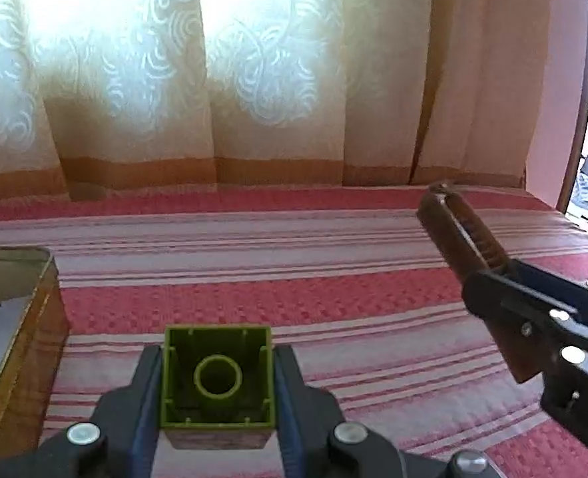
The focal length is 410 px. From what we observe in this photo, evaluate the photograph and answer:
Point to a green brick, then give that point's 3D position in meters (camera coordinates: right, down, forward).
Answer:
(218, 377), at (-0.021, 0.039, 0.109)

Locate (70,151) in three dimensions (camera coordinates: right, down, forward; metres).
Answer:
(-0.227, -0.094, 0.368)

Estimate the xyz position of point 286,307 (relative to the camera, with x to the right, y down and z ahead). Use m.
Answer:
(-0.005, 0.046, 0.271)

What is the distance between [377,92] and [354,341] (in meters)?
0.31

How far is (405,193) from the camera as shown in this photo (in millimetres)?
493

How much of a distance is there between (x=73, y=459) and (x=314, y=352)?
0.18 m

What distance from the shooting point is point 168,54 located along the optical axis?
13.22 inches

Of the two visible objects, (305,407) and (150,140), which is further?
(150,140)

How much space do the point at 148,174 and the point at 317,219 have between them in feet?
0.59

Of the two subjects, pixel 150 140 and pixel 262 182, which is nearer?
pixel 150 140

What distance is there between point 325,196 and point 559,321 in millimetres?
350

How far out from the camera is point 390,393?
0.21m

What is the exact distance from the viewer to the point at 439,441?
185 millimetres

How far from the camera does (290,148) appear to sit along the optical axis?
0.44 meters

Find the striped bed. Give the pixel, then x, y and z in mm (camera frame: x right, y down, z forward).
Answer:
(228, 264), at (-50, 20, 308)

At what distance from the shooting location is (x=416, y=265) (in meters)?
0.34

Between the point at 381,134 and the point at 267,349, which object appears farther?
the point at 381,134

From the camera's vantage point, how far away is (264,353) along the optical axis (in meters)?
0.11

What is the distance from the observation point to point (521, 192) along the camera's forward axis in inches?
23.71
